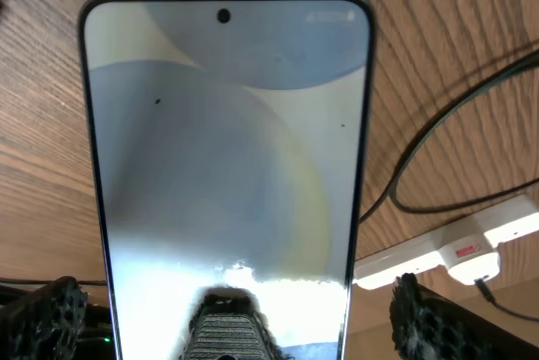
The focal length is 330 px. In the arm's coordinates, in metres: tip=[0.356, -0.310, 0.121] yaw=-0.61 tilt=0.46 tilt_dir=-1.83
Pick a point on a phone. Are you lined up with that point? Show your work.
Phone: at (227, 81)
Spot straight below the gripper: (239, 295)
Gap right in the picture ≈ 0.002 m
Gap up in the picture ≈ 0.050 m
Picture right, in the arm's axes = (cos(yaw), sin(yaw)) = (cos(-0.61), sin(-0.61)) = (0.820, -0.573)
Picture up, in the arm's axes = (-sin(yaw), cos(yaw)) = (0.573, 0.820)
Move = gap right × picture right + gap up × picture up = 0.002 × (0.820, -0.573) + 0.050 × (0.573, 0.820) = (0.030, 0.040) m
Target = tip + move = (0.356, -0.310) + (0.030, 0.040) = (0.386, -0.270) m
Length of the move = √(0.030² + 0.040²) = 0.050 m
Lined up (within 0.02 m)? 0.050 ≥ 0.02, so no
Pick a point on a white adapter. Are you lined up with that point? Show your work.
White adapter: at (457, 246)
Spot straight below the gripper: (239, 295)
Gap right in the picture ≈ 0.248 m
Gap up in the picture ≈ -0.211 m (measured in the arm's xy plane; from this camera angle, the point appears above the landing spot)
Picture right, in the arm's axes = (cos(yaw), sin(yaw)) = (cos(-0.61), sin(-0.61)) = (0.820, -0.573)
Picture up, in the arm's axes = (-sin(yaw), cos(yaw)) = (0.573, 0.820)
Move = gap right × picture right + gap up × picture up = 0.248 × (0.820, -0.573) + (-0.211) × (0.573, 0.820) = (0.082, -0.315) m
Target = tip + move = (0.356, -0.310) + (0.082, -0.315) = (0.438, -0.625) m
Length of the move = √(0.082² + (-0.315)²) = 0.325 m
Lined up (within 0.02 m)? 0.325 ≥ 0.02, so no
